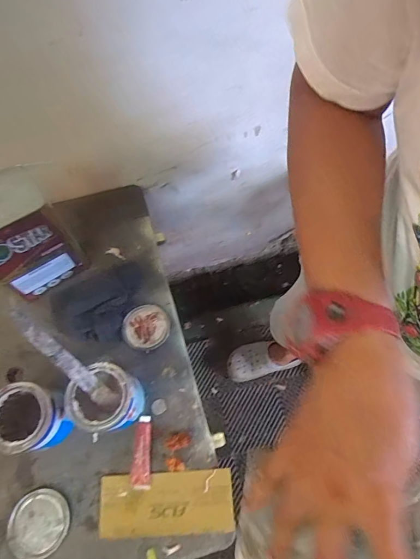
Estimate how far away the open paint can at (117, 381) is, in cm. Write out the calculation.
Endpoints: (64, 398), (145, 399)
True span ≈ 14.5 cm
Span in the image = √((145 - 64)² + (399 - 398)²) = 81 px
Focal length ≈ 360 px
Depth = focal length · true span / span in the image = 360 · 14.5 / 81 = 64.4 cm
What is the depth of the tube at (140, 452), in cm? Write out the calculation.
Endpoints: (141, 415), (140, 490)
True span ≈ 13.4 cm
Span in the image = √((141 - 140)² + (490 - 415)²) = 75 px
Depth = focal length · true span / span in the image = 360 · 13.4 / 75 = 64.3 cm
